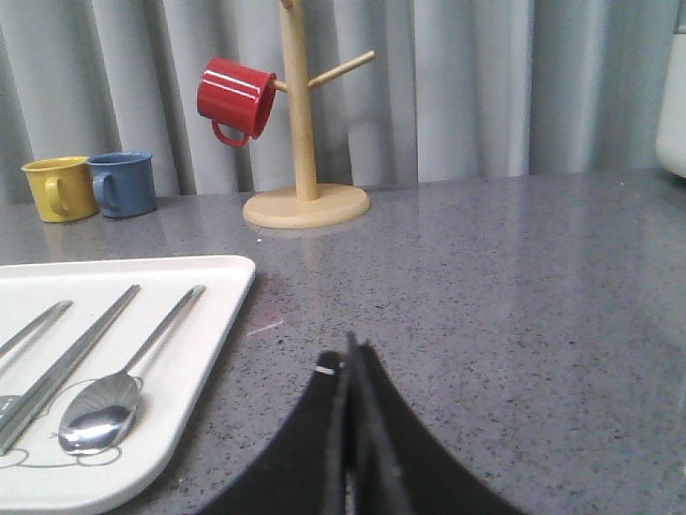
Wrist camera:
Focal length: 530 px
<question>The spot at (x=66, y=276) is less than 28 centimetres from camera, true? Reply YES or NO.</question>
<answer>NO</answer>
<question>depth check: the spot at (x=232, y=288) beyond the spot at (x=352, y=112)? Reply YES or NO.</question>
<answer>NO</answer>
<question>ok so the spot at (x=550, y=210) and the spot at (x=121, y=271), which one is further away from the camera in this shot
Tell me briefly.</question>
<answer>I think the spot at (x=550, y=210).</answer>
<question>What's the 3D distance the spot at (x=550, y=210) to the spot at (x=66, y=276)? Tell me briefly.</question>
<answer>Roughly 47.0 centimetres in a straight line.</answer>
<question>What's the depth of the spot at (x=221, y=356) in this frame? Tell me briefly.</question>
<answer>Approximately 33.0 centimetres.</answer>
<question>So how far away from us is the spot at (x=435, y=269) in this picture? Tell me briefly.</question>
<answer>Approximately 43.1 centimetres.</answer>
